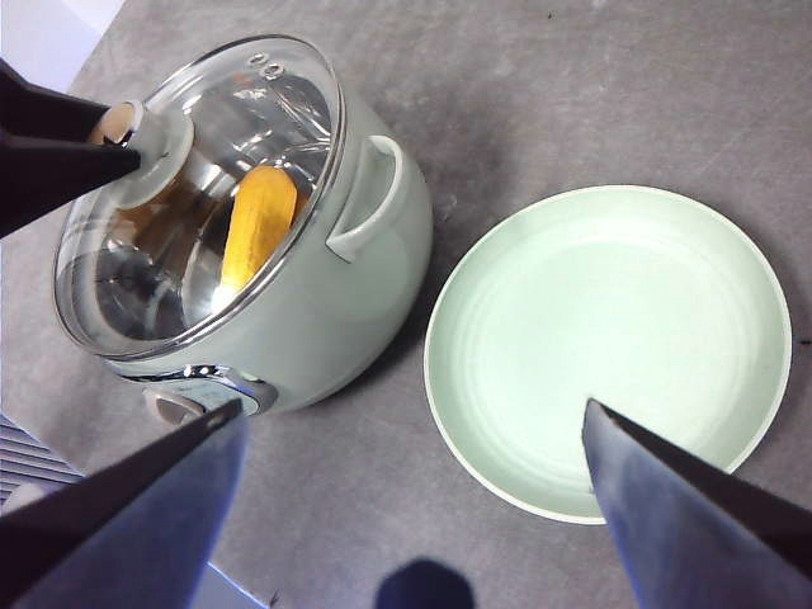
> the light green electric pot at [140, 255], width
18 cm.
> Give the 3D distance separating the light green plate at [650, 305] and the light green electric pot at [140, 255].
36 cm.
